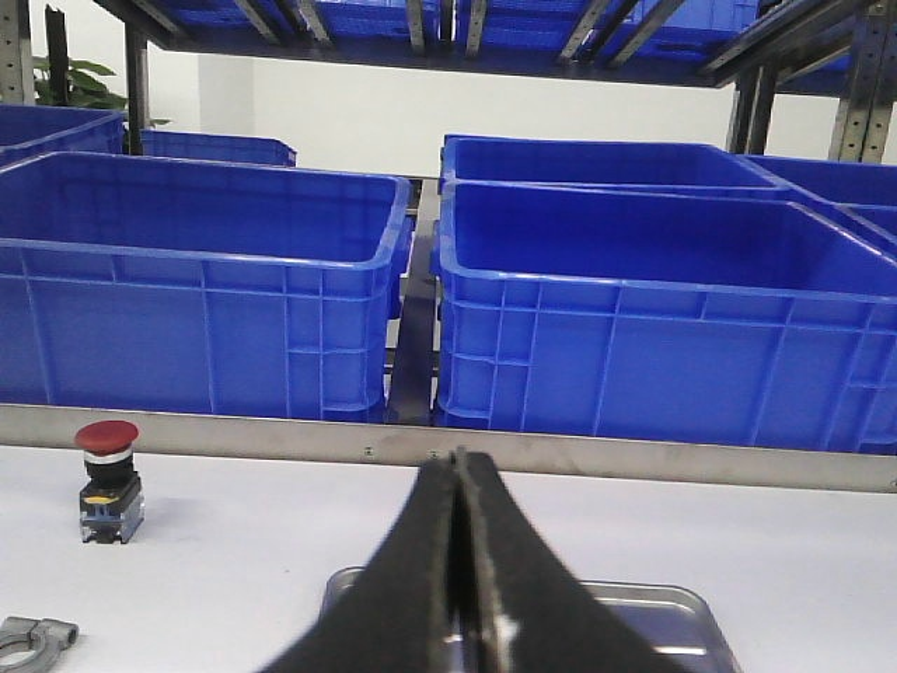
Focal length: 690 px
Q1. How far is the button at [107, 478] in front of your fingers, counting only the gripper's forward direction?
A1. 29.3 cm

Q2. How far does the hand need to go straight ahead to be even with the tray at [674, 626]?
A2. 23.0 cm

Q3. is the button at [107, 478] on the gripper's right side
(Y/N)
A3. N

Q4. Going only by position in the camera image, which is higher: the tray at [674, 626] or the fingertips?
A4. the fingertips

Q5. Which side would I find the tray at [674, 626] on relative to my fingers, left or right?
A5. right

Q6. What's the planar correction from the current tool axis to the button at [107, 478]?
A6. left by 22.7 cm, down by 18.7 cm

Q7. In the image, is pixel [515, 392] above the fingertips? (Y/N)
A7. Y

